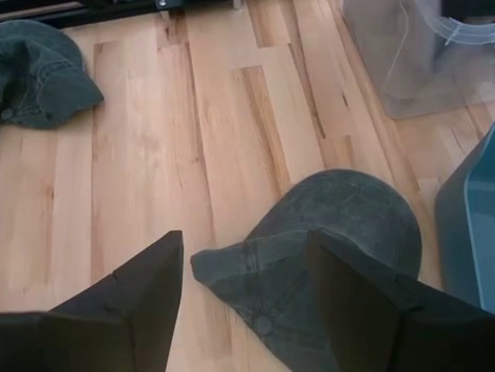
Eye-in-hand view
How far apart are the jaw tips and the grey hat at [340, 203], in inches? A rough figure will do. Digits only.
10

How far apart are the jaw tips and the teal bin at [492, 199], in inches? A rough figure will do. Digits only.
15

